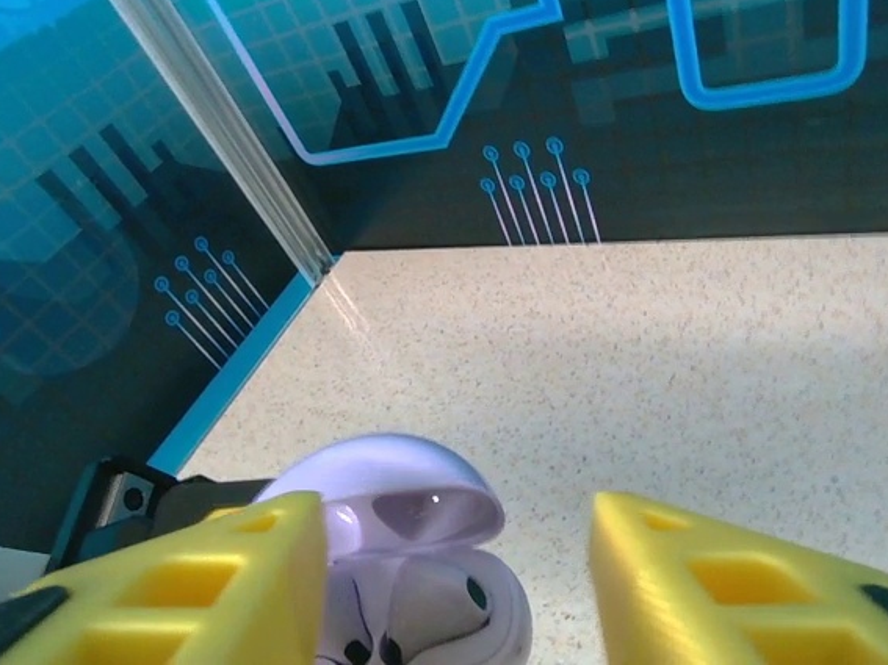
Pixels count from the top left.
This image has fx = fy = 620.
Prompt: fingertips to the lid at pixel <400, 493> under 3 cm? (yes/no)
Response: yes

